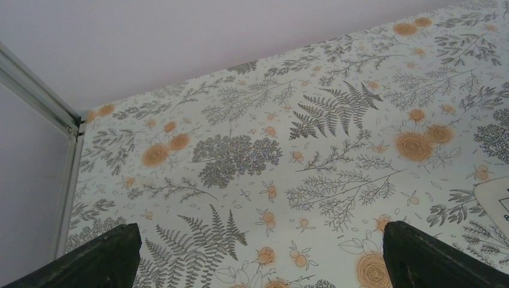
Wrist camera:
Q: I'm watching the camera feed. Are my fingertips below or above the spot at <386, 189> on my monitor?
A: In the shot, the fingertips are below the spot at <386, 189>.
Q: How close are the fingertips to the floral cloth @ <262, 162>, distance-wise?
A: Around 26.6 centimeters to the floral cloth @ <262, 162>.
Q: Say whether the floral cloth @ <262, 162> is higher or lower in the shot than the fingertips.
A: The floral cloth @ <262, 162> is higher in the shot.
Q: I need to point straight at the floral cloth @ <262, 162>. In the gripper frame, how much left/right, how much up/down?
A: Shift 0.5 centimeters to the right and 10.5 centimeters down.
